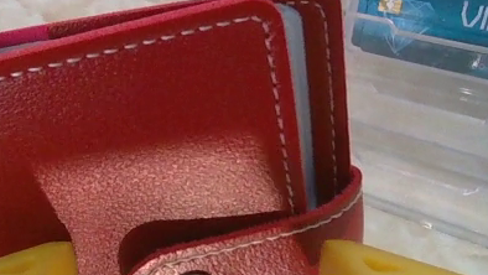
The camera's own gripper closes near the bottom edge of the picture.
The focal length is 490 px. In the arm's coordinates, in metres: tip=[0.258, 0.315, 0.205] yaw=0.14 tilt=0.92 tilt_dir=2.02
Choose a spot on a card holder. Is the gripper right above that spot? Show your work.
Card holder: pixel (124, 138)
Spot straight below the gripper: (200, 264)
Offset right in the image ≈ -0.005 m
Offset up in the image ≈ 0.020 m
Image right, in the arm's axes = (cos(yaw), sin(yaw)) = (cos(0.14), sin(0.14)) = (0.990, 0.140)
Image up, in the arm's axes = (-sin(yaw), cos(yaw)) = (-0.140, 0.990)
Move = offset right × image right + offset up × image up = -0.005 × (0.990, 0.140) + 0.020 × (-0.140, 0.990) = (-0.008, 0.019) m
Target = tip + move = (0.258, 0.315) + (-0.008, 0.019) = (0.250, 0.334) m
Distance to move = √((-0.008)² + 0.019²) = 0.021 m
Lined up (within 0.02 m)? 0.021 ≥ 0.02, so no
